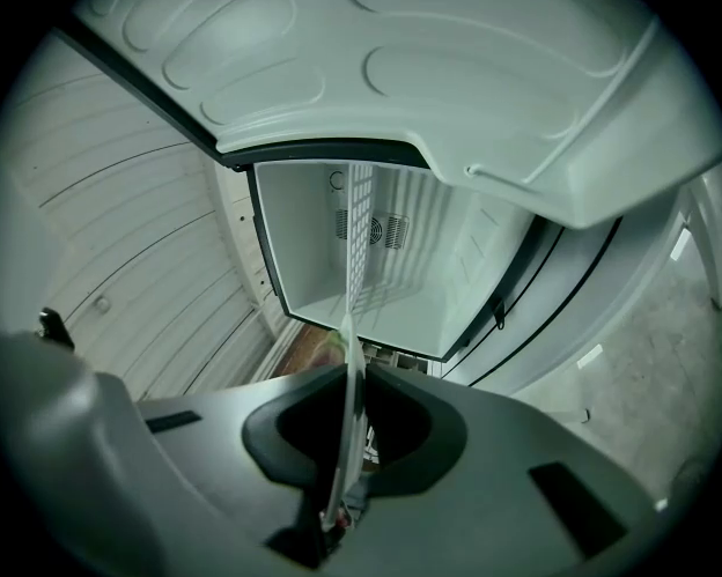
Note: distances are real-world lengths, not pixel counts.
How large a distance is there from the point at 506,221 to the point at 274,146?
332 mm

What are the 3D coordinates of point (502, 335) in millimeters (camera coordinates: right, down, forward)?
(254, 87, 260)

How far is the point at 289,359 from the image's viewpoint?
3.04 meters

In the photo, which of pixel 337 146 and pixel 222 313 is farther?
pixel 222 313

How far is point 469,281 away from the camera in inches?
13.20

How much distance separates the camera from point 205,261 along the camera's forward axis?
5.158 ft

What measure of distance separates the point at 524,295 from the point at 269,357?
3.31 m

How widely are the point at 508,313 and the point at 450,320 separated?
0.468 ft

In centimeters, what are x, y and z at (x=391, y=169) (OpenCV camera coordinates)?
(7.1, -27.7, 35.6)

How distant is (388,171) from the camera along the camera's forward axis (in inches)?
14.23

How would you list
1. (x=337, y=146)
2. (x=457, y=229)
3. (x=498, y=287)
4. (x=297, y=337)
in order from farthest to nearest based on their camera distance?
(x=297, y=337) → (x=457, y=229) → (x=498, y=287) → (x=337, y=146)

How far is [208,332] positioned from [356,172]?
2.58 metres

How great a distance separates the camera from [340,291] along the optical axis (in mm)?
543

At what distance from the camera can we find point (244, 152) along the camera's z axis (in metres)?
0.16

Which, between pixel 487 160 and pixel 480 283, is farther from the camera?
pixel 480 283

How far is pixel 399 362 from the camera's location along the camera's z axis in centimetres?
287.5

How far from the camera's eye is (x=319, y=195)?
1.345ft
